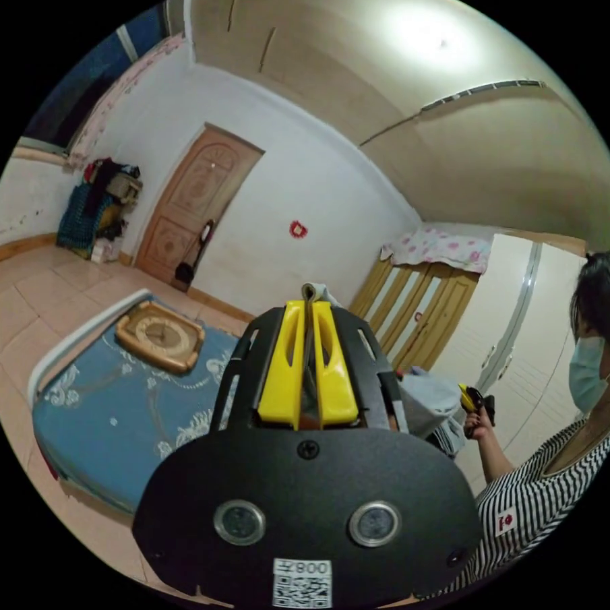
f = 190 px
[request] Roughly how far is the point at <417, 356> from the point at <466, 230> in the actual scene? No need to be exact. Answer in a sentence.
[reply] My estimate is 275 centimeters.
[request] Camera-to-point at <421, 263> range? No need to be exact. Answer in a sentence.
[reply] The point at <421, 263> sits about 265 centimeters away.
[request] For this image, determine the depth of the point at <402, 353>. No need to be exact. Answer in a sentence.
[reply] Its depth is about 235 centimeters.
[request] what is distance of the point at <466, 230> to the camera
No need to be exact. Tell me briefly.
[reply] Around 267 centimeters.
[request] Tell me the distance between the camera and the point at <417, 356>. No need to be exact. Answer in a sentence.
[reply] The depth is 212 centimeters.
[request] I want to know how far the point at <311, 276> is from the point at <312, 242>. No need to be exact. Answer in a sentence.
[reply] It comes to 59 centimeters.
